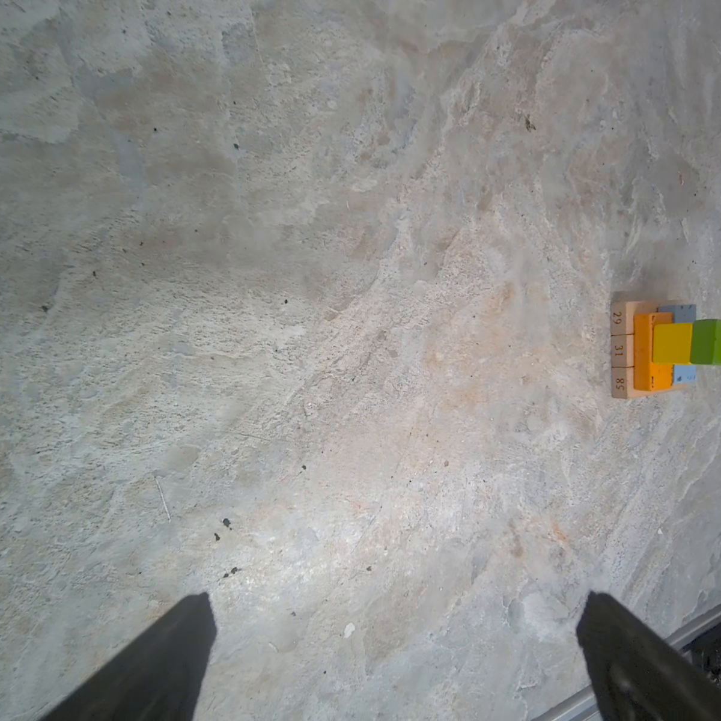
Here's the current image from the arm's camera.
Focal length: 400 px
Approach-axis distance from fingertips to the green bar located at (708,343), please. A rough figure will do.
8in
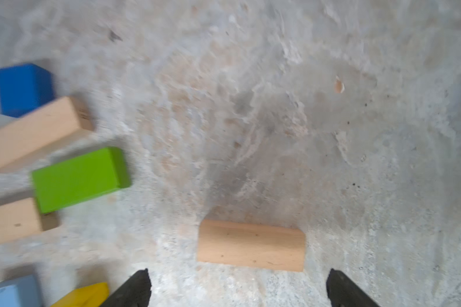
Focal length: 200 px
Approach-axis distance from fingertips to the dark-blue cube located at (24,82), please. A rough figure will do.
4in
